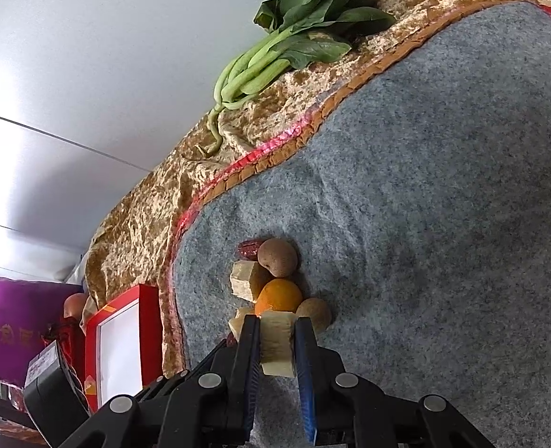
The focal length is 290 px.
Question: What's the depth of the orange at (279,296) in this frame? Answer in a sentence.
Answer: The orange at (279,296) lies at roughly 6.8 inches from the camera.

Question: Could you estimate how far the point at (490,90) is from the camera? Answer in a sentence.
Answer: The camera's distance to the point at (490,90) comes out to 4.4 inches.

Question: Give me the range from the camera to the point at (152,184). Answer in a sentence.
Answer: The photo places the point at (152,184) at a depth of 15.9 inches.

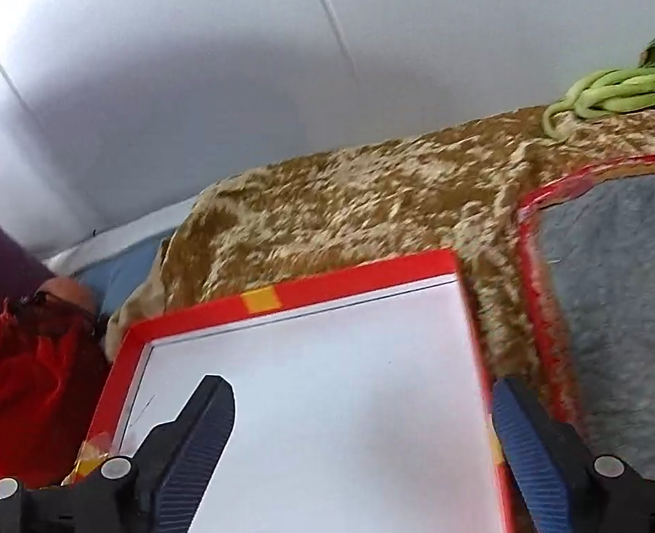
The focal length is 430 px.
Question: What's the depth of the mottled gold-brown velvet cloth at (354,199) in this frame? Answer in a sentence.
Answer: The mottled gold-brown velvet cloth at (354,199) lies at roughly 14.3 inches from the camera.

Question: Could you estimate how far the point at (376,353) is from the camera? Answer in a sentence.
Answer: The camera's distance to the point at (376,353) comes out to 10.0 inches.

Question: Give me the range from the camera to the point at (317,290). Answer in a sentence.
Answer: The photo places the point at (317,290) at a depth of 11.3 inches.

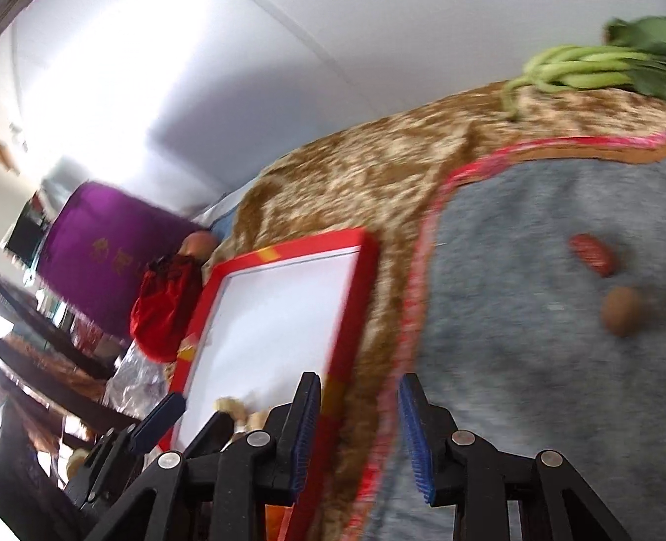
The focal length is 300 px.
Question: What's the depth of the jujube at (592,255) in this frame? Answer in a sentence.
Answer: The jujube at (592,255) lies at roughly 4.7 inches from the camera.

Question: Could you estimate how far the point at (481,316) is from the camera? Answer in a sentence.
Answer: The camera's distance to the point at (481,316) comes out to 6.3 inches.

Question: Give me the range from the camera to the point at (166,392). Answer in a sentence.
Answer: The photo places the point at (166,392) at a depth of 16.4 inches.

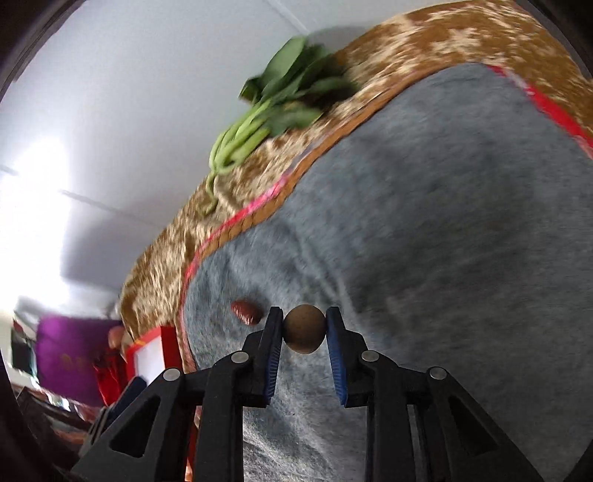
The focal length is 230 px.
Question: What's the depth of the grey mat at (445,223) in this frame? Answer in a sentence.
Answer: The grey mat at (445,223) lies at roughly 4.1 inches from the camera.

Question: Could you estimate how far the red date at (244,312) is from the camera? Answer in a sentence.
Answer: The camera's distance to the red date at (244,312) comes out to 7.1 inches.

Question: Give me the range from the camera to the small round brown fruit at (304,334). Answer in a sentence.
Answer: The photo places the small round brown fruit at (304,334) at a depth of 4.1 inches.

